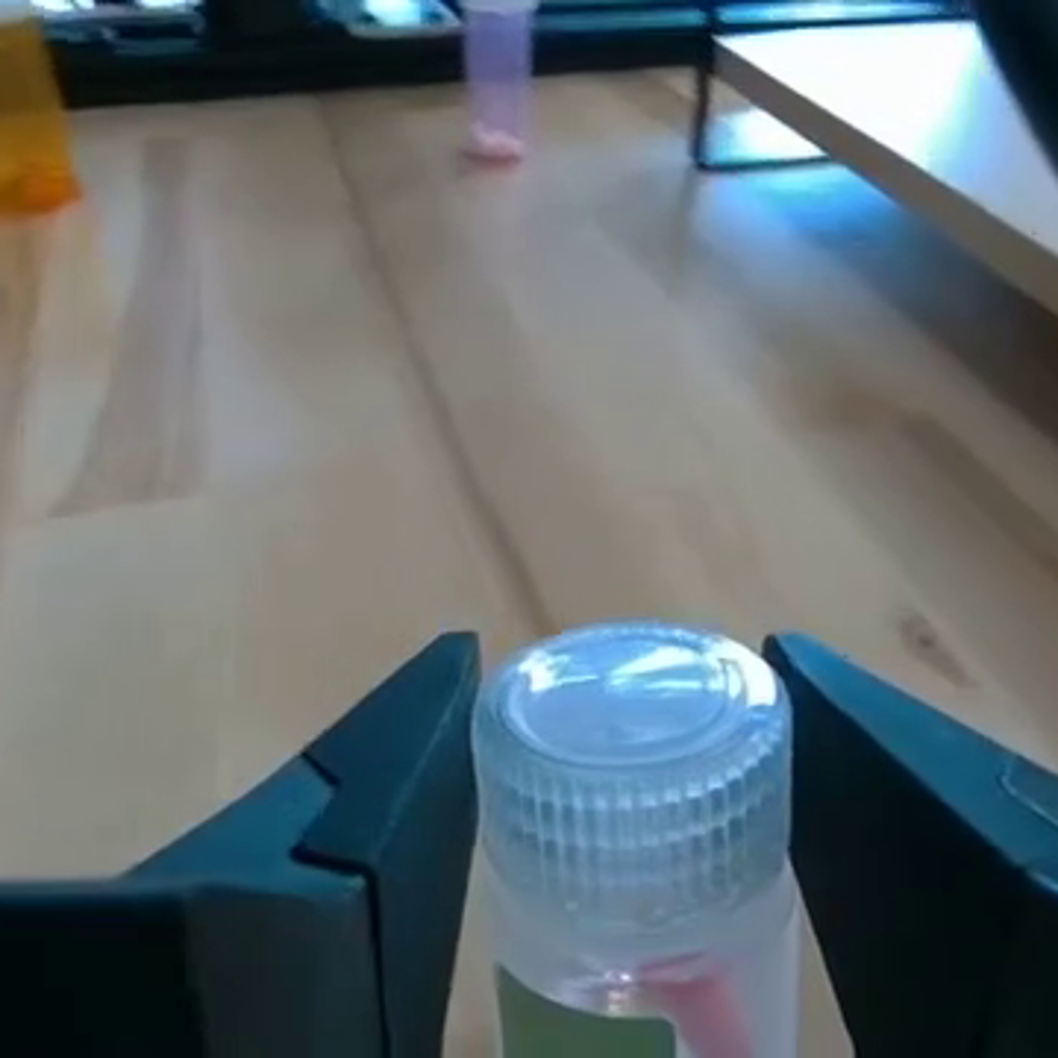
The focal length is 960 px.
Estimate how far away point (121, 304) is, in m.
0.28
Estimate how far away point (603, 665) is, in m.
0.10
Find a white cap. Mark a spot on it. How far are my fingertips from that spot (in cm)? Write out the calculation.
Where the fingertips would meet: at (646, 692), depth ≈ 10.9 cm
White cap: at (630, 736), depth ≈ 8.6 cm
Ahead = object depth - fingertip depth = 8.6 - 10.9 = -2.3 cm
Right of the fingertips ≈ -0.4 cm
Down from the fingertips ≈ 0.0 cm
Straight-line distance = sqrt(ahead^2 + right^2 + down^2) = sqrt((-2.3)^2 + (-0.4)^2 + 0.0^2) = 2.3 cm
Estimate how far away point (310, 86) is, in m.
0.44
